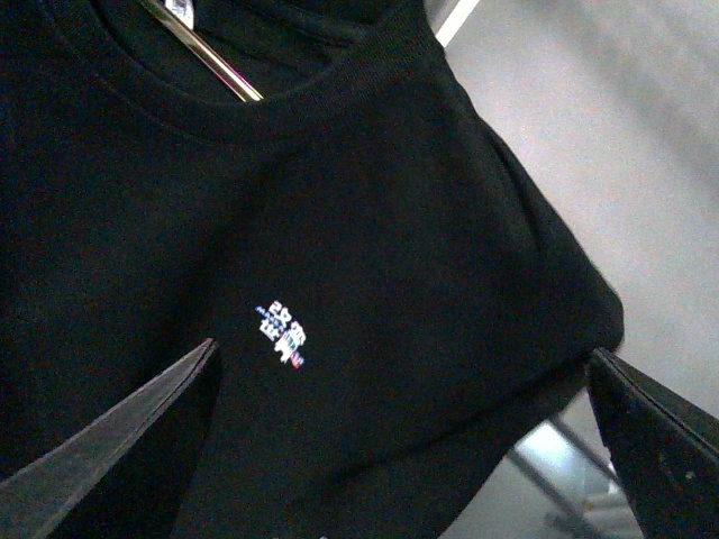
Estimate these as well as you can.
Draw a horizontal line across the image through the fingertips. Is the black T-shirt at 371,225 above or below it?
above
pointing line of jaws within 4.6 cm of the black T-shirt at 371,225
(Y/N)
Y
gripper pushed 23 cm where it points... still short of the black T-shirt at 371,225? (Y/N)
N
